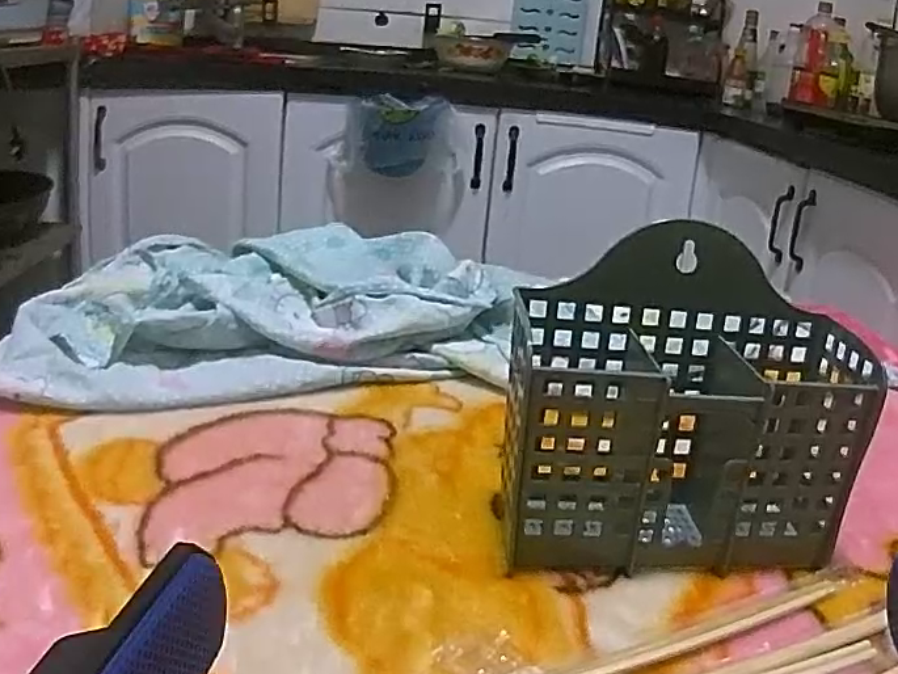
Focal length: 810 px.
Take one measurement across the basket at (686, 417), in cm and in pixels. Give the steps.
True size: about 17.6 cm
Opposite edges: (694, 222), (694, 568)
Size in the image = 568 - 222 = 346 px
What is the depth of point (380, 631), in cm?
32.6
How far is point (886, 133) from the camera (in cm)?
113.3
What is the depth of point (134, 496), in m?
0.39
